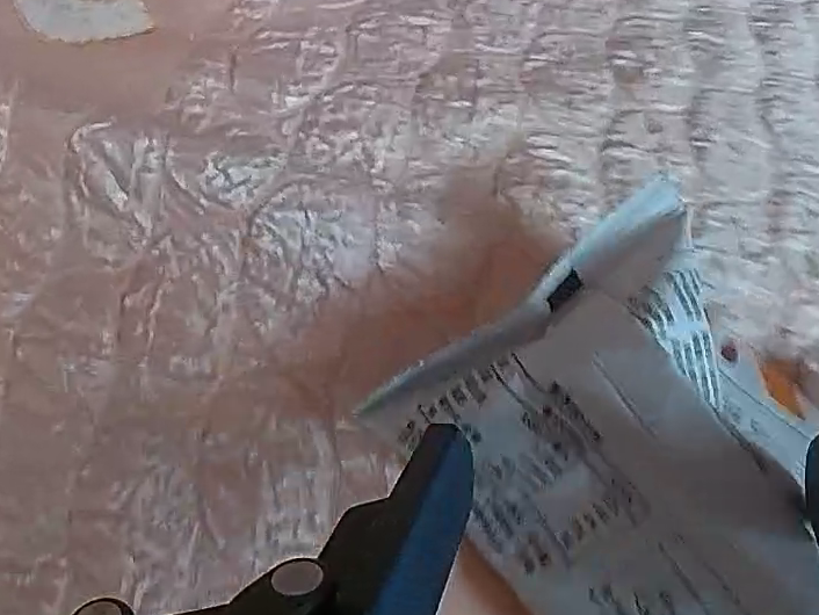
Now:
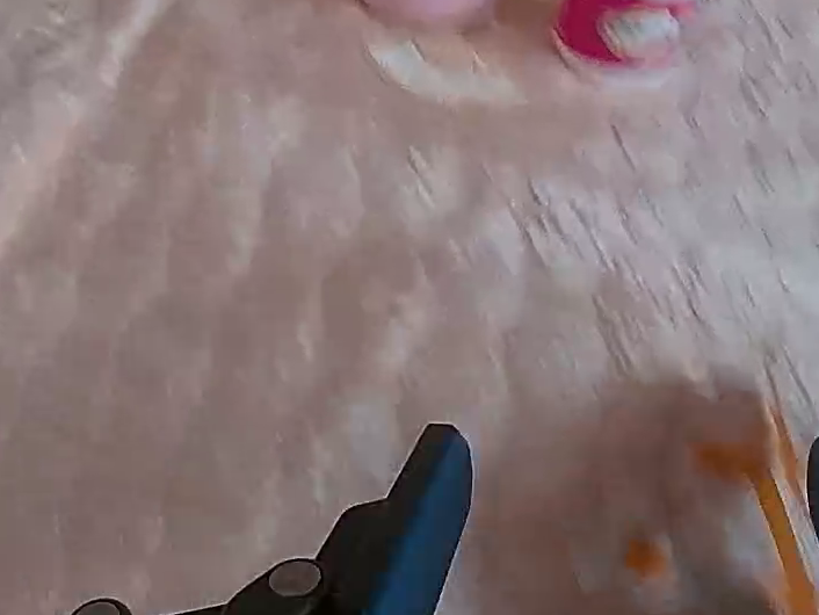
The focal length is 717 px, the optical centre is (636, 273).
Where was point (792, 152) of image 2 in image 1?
[496, 76]
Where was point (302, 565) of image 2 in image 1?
on the gripper
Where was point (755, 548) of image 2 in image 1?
out of view
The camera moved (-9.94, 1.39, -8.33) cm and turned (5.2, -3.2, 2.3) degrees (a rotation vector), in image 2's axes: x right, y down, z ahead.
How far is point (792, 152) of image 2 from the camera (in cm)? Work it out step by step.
Same point in image 1: (496, 76)
Lens distortion: small
Corrected for the turn = (496, 76) rotated by (-5.2, 3.2, -2.3) degrees = (533, 151)
Disparity in x = 533 - 792 = -259 px
Pixels from centre = 533 - 636 = -103 px
Depth = (focal length · move right - pixels from centre · move ahead) / disparity = (717 · (-9.94) - (-103) · (-8.33)) / (-259) = (-7126.98 - 857.99) / (-259) = -7984.97 / (-259) = 30.8 cm
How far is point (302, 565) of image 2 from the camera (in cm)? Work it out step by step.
Same point in image 1: it moves with the camera, so can't triangulate
Depth ≈ 7.5 cm
